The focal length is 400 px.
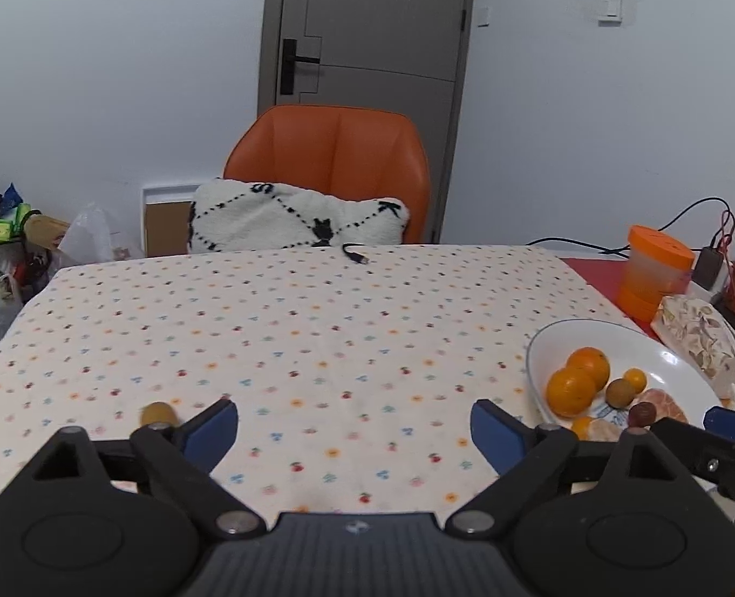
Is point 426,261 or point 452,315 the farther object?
point 426,261

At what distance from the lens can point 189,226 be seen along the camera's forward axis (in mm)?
802

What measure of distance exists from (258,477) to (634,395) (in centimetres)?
29.6

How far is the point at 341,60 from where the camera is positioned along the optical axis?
4.616 ft

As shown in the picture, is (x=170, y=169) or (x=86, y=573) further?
(x=170, y=169)

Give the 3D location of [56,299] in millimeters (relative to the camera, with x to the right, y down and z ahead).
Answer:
(-339, -2, 343)

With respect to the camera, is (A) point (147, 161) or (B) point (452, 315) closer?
(B) point (452, 315)

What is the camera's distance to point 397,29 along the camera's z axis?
139.5cm

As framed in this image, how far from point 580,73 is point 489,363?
3.620 ft

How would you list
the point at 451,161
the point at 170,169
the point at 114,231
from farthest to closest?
the point at 451,161 > the point at 170,169 > the point at 114,231

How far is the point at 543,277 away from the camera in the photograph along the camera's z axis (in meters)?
0.506

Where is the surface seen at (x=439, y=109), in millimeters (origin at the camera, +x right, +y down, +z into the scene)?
(322, -837, 1627)

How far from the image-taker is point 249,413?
258 millimetres

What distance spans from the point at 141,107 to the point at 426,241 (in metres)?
1.422

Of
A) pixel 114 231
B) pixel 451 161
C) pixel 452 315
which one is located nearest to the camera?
pixel 452 315

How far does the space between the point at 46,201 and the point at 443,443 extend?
1821 millimetres

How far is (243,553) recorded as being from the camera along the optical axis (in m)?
0.049

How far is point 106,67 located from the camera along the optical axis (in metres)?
1.126

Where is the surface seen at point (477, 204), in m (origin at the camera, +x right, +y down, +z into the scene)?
(0.457, -0.389, 1.594)

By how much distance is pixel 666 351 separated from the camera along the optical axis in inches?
12.05

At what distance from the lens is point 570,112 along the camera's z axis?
1033mm

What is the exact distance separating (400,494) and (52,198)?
1803mm

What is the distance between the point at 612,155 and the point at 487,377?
3.111 feet
